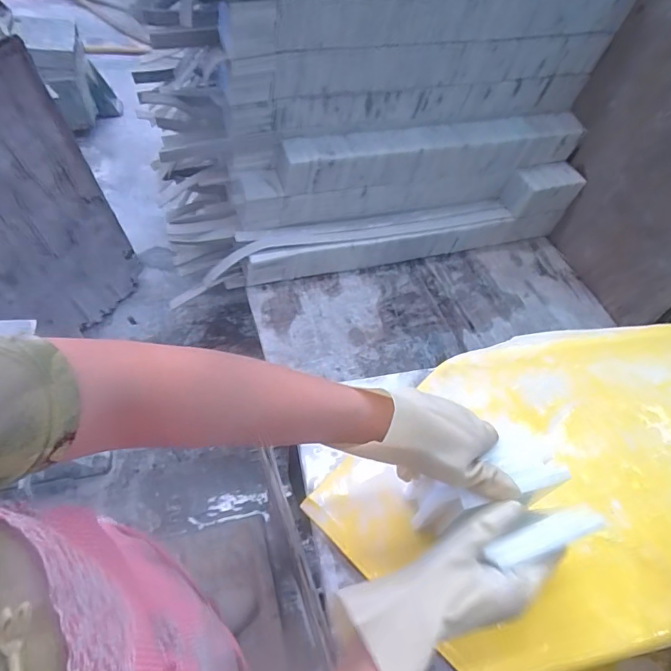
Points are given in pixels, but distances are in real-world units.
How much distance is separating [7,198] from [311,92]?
80.1cm

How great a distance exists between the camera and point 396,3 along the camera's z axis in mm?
1069

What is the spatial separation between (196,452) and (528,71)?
4.606ft

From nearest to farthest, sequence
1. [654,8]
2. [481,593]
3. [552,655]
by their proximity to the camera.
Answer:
1. [481,593]
2. [552,655]
3. [654,8]

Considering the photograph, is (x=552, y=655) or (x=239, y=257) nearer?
(x=552, y=655)

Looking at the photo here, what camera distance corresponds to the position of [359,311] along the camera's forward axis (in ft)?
4.25

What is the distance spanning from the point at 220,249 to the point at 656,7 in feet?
4.30

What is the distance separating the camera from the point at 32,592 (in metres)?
0.18

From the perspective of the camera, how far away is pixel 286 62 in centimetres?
109.4

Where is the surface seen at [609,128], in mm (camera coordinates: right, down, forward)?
(791, -598, 1341)

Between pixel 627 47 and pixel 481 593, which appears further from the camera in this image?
pixel 627 47

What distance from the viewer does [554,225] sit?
4.933 feet

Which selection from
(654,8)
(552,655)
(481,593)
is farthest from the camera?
(654,8)

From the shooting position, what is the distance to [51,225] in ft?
4.19

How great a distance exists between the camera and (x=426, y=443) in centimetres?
33.1

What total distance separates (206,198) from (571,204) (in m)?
1.15

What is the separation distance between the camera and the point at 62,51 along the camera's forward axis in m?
1.84

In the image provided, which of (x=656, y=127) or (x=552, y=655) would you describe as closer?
(x=552, y=655)

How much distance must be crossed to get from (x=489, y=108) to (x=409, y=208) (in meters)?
0.36

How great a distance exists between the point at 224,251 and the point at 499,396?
101.1 cm

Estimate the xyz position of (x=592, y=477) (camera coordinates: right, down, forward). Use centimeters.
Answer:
(27.6, 15.2, 49.9)

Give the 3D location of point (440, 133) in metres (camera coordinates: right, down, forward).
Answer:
(0.305, -0.587, 1.349)

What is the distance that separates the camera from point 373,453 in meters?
0.34
